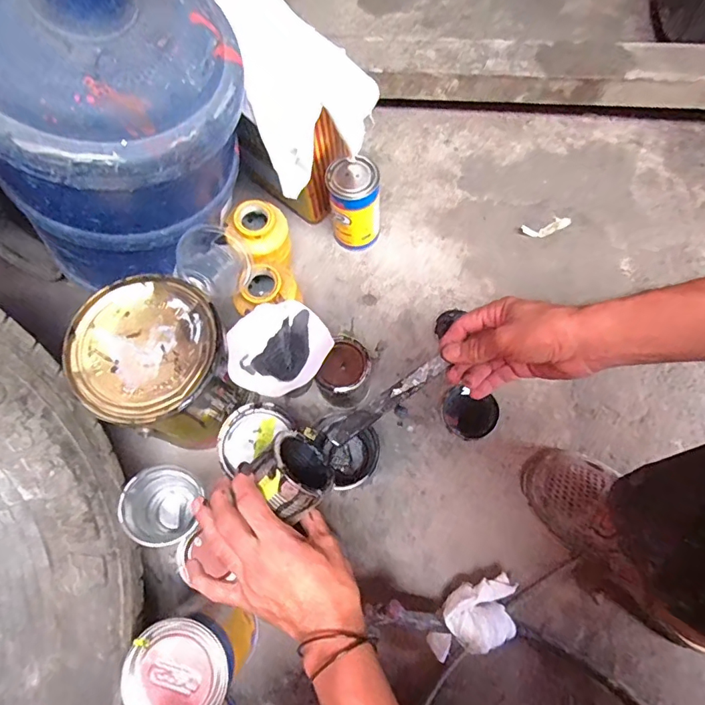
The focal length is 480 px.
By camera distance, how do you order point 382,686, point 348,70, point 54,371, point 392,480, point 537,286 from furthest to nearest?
point 537,286 > point 392,480 > point 348,70 > point 54,371 > point 382,686

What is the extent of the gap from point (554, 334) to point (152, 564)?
56.7cm

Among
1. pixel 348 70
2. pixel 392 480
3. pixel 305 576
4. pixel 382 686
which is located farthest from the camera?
pixel 392 480

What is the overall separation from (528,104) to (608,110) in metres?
0.126

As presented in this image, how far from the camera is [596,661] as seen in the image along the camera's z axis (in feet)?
1.843

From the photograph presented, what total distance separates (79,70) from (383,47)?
1.762 feet

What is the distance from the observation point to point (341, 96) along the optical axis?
21.69 inches

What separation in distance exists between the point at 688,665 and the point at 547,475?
0.270 m

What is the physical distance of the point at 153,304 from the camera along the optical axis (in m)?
0.511

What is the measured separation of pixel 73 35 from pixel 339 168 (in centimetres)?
33.9

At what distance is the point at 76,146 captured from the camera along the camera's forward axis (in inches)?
14.99

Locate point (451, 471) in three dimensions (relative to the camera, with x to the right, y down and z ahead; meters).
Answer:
(0.134, 0.162, 0.647)

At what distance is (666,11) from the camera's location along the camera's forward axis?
86.8cm

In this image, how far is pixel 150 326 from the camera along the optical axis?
1.656 ft

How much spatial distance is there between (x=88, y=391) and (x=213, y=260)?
0.227 m

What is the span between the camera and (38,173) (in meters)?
0.396

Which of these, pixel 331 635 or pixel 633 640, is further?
pixel 633 640

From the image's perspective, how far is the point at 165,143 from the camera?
0.406 metres

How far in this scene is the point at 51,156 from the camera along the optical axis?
0.380 meters

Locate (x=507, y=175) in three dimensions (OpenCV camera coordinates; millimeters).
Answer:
(259, -296, 794)

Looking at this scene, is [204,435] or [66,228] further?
[204,435]

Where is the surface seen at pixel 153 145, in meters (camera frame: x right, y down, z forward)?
(-0.168, -0.175, 0.402)
